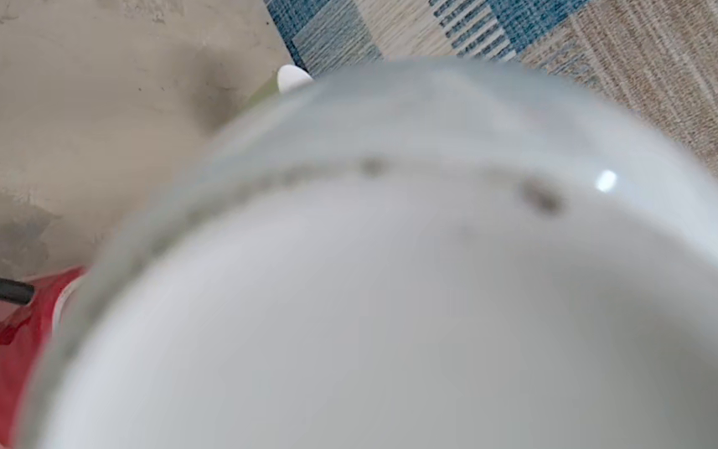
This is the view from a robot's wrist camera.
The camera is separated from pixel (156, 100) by 54.1 centimetres.
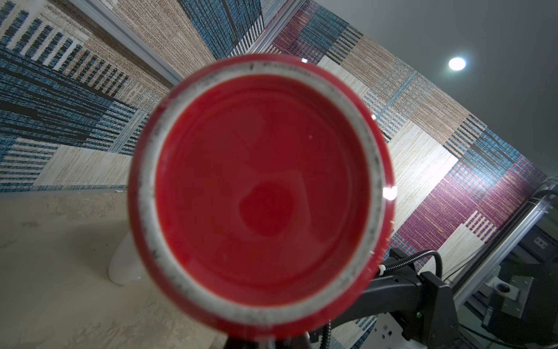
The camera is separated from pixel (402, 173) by 69.8 centimetres.
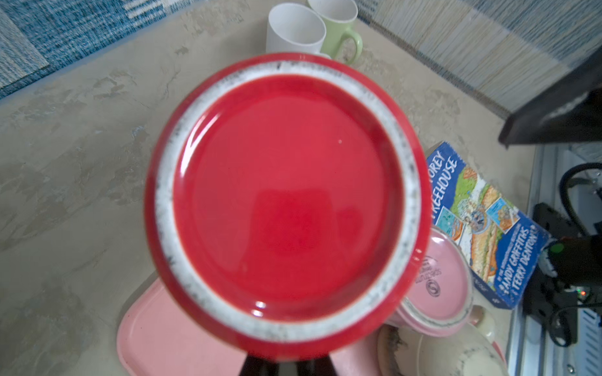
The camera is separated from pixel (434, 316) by 17.7 centimetres.
